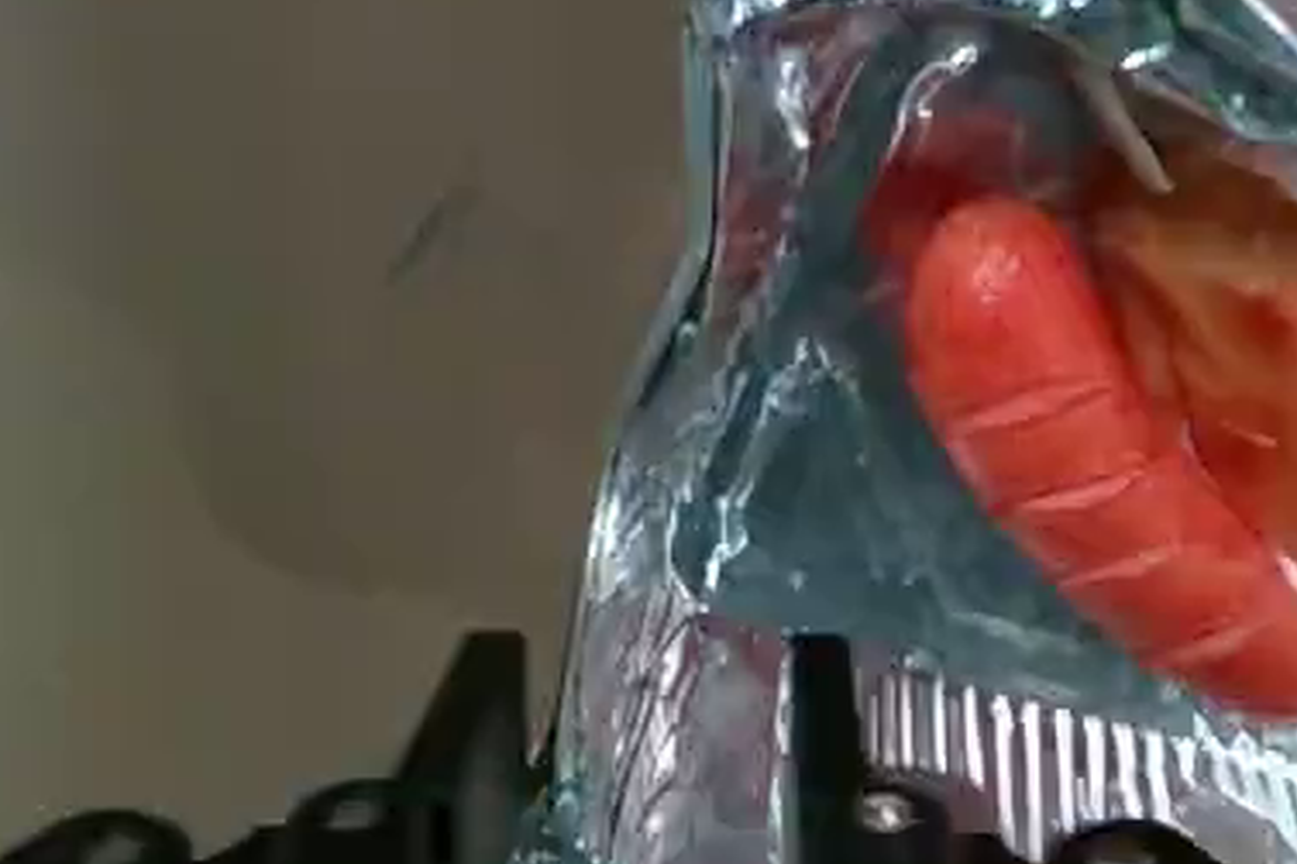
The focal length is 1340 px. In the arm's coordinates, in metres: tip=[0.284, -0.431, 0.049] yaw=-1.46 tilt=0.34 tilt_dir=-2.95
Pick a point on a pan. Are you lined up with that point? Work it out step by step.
Pan: pixel (813, 428)
Where the gripper would land: (665, 598)
Error right in the image ≈ 0.021 m
Error up in the image ≈ 0.015 m
Image right, in the arm's axes = (cos(yaw), sin(yaw)) = (cos(-1.46), sin(-1.46)) = (0.111, -0.994)
Image up, in the arm's axes = (-sin(yaw), cos(yaw)) = (0.994, 0.111)
Move = error right × image right + error up × image up = 0.021 × (0.111, -0.994) + 0.015 × (0.994, 0.111) = (0.017, -0.019) m
New position = tip + move = (0.284, -0.431) + (0.017, -0.019) = (0.301, -0.450) m
Distance to move = √(0.017² + (-0.019)²) = 0.025 m
Lined up (within 0.02 m)? 0.025 ≥ 0.02, so no
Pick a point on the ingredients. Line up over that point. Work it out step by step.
Ingredients: pixel (1174, 459)
Where the gripper would land: (665, 598)
Error right in the image ≈ 0.070 m
Error up in the image ≈ 0.011 m
Image right, in the arm's axes = (cos(yaw), sin(yaw)) = (cos(-1.46), sin(-1.46)) = (0.111, -0.994)
Image up, in the arm's axes = (-sin(yaw), cos(yaw)) = (0.994, 0.111)
Move = error right × image right + error up × image up = 0.070 × (0.111, -0.994) + 0.011 × (0.994, 0.111) = (0.019, -0.068) m
New position = tip + move = (0.284, -0.431) + (0.019, -0.068) = (0.303, -0.499) m
Distance to move = √(0.019² + (-0.068)²) = 0.071 m
Lined up before moving (within 0.02 m)? 0.071 ≥ 0.02, so no
